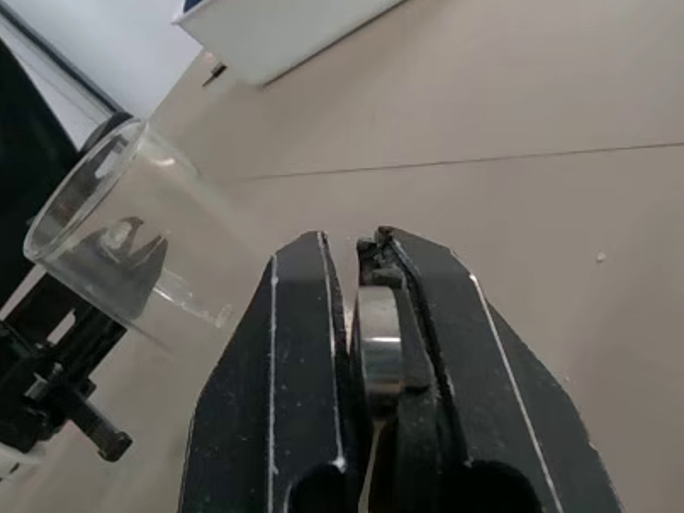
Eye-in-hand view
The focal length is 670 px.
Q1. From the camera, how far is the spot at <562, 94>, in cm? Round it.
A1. Its depth is about 29 centimetres.

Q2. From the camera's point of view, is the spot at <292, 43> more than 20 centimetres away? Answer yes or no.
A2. yes

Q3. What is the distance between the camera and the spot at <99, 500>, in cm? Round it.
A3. 31 centimetres.

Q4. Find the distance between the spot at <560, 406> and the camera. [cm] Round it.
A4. It's 7 centimetres away.

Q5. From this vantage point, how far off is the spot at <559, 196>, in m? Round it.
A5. Depth: 0.26 metres.

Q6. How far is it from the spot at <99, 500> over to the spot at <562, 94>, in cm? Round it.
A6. Close to 27 centimetres.

